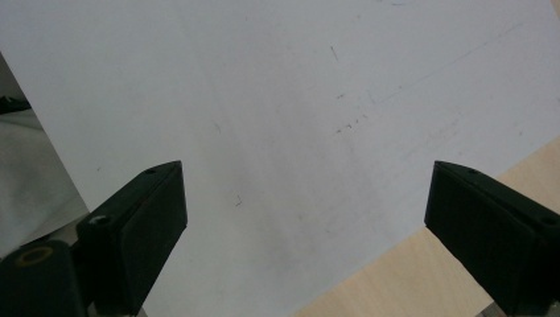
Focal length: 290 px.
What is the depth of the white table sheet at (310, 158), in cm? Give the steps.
Actual size ≈ 42.1 cm
Opposite edges: (61, 158), (521, 158)
Apparent size = 521 - 61 = 460 px
Depth = focal length · actual size / apparent size = 290 · 42.1 / 460 = 26.5 cm
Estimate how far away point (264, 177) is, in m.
0.241
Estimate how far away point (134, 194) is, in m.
0.074
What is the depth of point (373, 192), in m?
0.260
